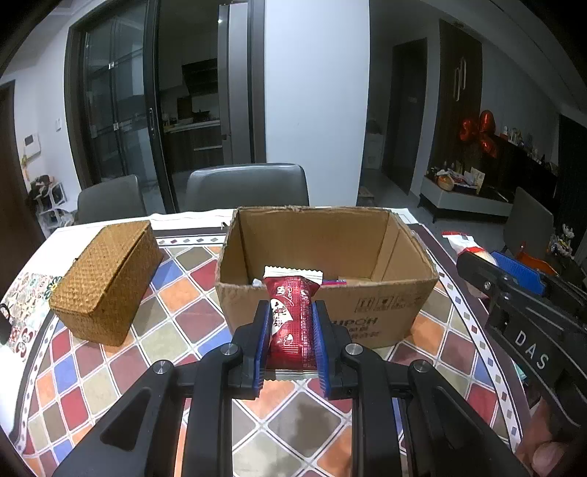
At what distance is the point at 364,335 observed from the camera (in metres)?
0.258

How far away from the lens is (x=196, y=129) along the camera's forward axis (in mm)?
2717

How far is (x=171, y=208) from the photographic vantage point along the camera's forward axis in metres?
1.518

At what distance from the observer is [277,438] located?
196mm

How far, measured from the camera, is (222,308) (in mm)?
216

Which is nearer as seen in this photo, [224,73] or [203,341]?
[203,341]

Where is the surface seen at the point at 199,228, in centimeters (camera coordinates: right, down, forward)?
(-23.6, -5.4, 55.1)

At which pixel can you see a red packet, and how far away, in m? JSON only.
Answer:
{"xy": [292, 323], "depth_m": 0.105}

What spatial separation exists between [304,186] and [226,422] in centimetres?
64.7

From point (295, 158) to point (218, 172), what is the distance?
756mm

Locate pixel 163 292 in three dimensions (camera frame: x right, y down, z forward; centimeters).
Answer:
(-24.2, 8.3, 37.5)

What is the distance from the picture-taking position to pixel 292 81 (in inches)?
38.51

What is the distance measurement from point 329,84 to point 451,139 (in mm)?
1746

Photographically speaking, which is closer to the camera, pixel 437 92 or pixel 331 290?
pixel 331 290

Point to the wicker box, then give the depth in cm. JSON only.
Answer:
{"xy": [106, 283], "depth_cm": 26.2}

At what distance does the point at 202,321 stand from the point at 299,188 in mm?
461

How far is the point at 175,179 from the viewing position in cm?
285.3

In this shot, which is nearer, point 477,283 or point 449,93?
point 477,283

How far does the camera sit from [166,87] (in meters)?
2.369

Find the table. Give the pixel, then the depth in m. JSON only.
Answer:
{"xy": [183, 316], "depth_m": 0.337}
